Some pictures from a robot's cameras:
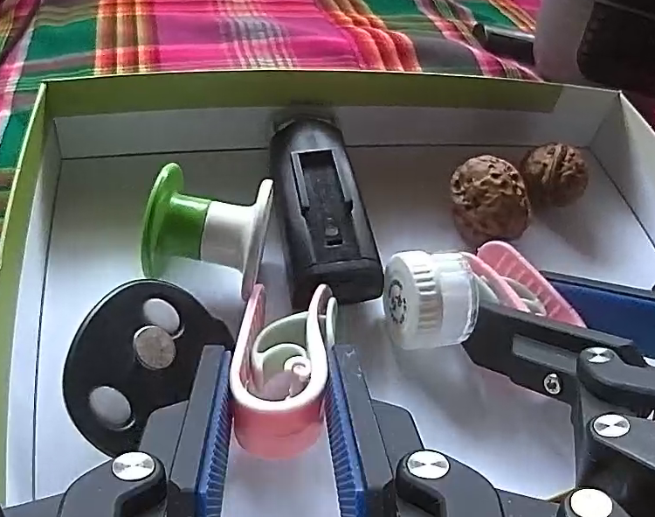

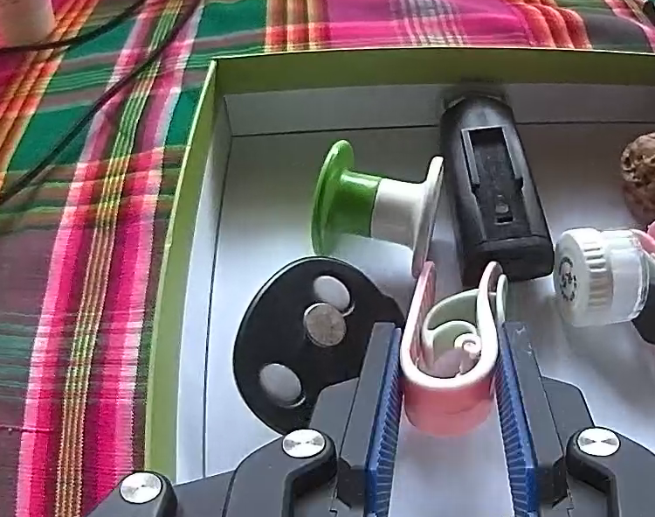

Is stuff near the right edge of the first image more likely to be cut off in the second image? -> yes
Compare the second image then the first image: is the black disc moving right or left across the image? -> left
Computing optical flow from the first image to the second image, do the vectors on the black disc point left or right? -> right
